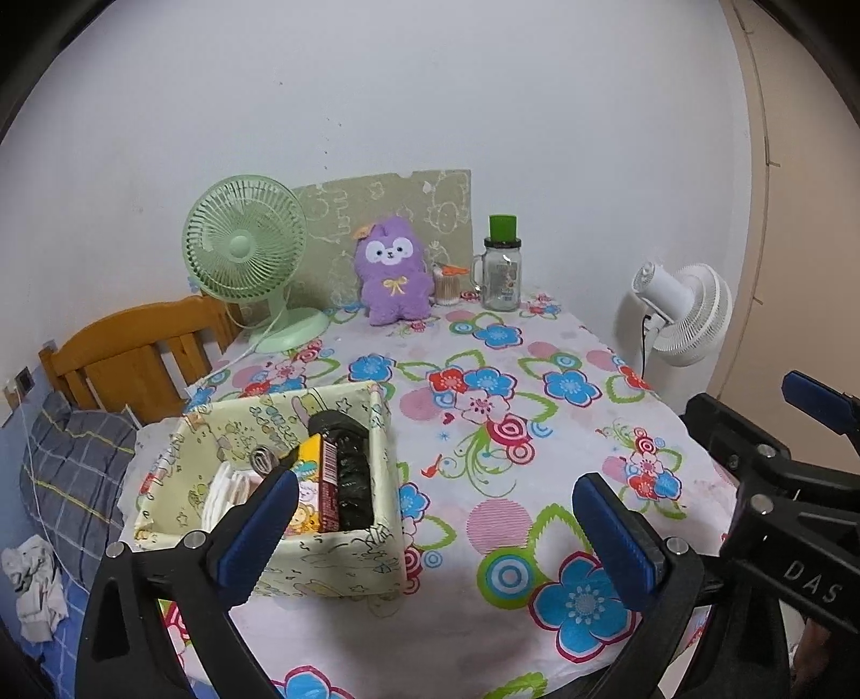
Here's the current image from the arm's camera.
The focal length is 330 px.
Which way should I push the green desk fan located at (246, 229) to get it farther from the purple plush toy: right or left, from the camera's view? Left.
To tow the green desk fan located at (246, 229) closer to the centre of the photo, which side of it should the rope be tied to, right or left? Right.
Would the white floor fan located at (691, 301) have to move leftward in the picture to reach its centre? Yes.
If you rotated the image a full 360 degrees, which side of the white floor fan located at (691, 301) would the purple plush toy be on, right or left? Left.
